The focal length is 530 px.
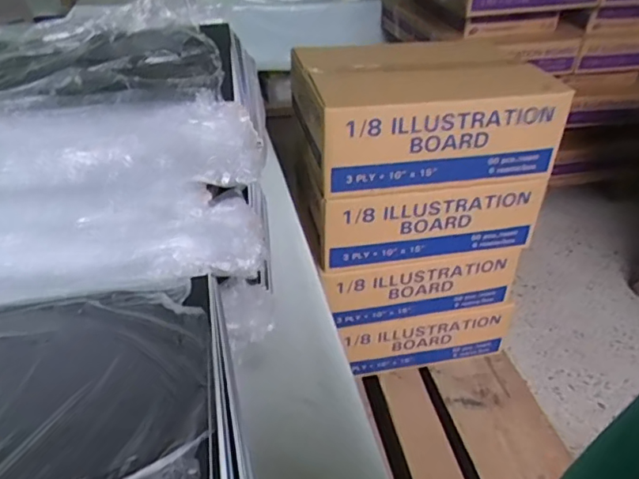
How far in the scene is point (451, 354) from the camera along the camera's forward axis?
1516mm

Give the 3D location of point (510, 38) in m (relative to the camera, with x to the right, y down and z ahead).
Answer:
(0.752, -0.792, 2.097)

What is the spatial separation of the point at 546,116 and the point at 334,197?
47.6 centimetres

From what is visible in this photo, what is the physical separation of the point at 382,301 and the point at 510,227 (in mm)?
354

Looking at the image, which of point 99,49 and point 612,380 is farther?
point 612,380

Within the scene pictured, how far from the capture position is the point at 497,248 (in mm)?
1291

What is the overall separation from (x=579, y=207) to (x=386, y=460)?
162.5 centimetres

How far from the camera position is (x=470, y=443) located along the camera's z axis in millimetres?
1313

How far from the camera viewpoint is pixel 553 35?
204.8 cm

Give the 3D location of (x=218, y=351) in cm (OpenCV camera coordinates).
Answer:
(-9.4, 10.5, 49.8)

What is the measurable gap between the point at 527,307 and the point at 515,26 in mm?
1067

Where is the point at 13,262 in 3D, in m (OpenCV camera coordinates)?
(-0.330, 0.025, 0.574)

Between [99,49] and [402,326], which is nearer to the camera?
[99,49]

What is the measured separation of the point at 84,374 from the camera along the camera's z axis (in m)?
0.482

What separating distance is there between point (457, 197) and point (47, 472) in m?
0.968

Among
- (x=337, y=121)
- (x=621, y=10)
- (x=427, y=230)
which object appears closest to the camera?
(x=337, y=121)

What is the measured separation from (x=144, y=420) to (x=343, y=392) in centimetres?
33.1

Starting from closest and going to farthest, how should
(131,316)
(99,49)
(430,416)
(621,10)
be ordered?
(131,316) < (99,49) < (430,416) < (621,10)

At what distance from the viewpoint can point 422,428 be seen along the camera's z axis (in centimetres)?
132.6

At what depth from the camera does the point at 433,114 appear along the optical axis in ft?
3.449

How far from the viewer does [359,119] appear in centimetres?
102.3

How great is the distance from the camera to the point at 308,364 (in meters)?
0.718

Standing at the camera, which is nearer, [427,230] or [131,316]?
[131,316]
